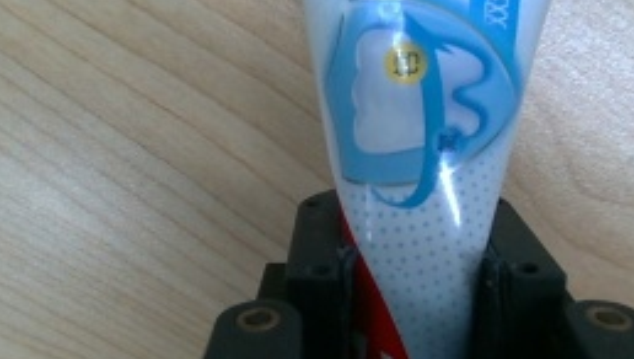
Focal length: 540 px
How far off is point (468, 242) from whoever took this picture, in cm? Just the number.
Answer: 7.7
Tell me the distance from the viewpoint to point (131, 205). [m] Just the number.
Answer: 0.129
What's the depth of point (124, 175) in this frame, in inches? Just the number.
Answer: 5.0
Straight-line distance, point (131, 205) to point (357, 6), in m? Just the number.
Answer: 0.080
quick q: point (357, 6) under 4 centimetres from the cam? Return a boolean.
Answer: false
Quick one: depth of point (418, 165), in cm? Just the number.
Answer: 7.5
